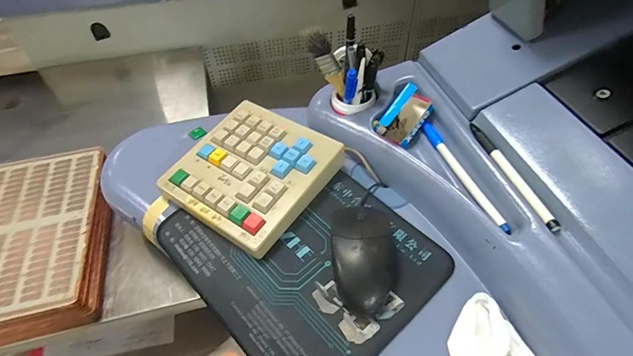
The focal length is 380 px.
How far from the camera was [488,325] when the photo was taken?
0.324 meters

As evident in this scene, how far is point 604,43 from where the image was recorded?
0.382 m

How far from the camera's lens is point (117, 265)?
0.508 m

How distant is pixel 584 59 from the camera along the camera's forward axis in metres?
0.380

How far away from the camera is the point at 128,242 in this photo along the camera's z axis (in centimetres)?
52.6

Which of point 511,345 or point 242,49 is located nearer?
point 511,345

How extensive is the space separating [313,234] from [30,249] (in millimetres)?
361

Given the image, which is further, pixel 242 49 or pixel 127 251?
pixel 242 49

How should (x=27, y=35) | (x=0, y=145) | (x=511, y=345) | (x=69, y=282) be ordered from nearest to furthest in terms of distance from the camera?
(x=511, y=345)
(x=69, y=282)
(x=0, y=145)
(x=27, y=35)

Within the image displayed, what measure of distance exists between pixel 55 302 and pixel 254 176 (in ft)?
0.870

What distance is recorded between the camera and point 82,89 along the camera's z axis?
77.6cm

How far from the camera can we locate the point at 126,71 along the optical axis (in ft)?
2.701

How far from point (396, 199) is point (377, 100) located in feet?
0.403

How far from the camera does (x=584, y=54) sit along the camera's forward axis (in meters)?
0.383

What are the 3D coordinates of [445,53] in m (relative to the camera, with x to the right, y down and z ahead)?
(0.157, -0.152, 0.460)

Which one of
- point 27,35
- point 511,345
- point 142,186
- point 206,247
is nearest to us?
point 511,345

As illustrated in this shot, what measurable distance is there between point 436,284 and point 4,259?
0.505m

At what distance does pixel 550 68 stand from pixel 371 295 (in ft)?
0.971

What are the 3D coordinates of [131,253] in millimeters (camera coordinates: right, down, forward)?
(-254, 103, 516)

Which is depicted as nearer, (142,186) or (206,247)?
(206,247)

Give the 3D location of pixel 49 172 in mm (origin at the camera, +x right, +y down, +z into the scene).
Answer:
(-389, -8, 550)

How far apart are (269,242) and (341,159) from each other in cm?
13.1

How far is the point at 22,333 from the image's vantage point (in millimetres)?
436
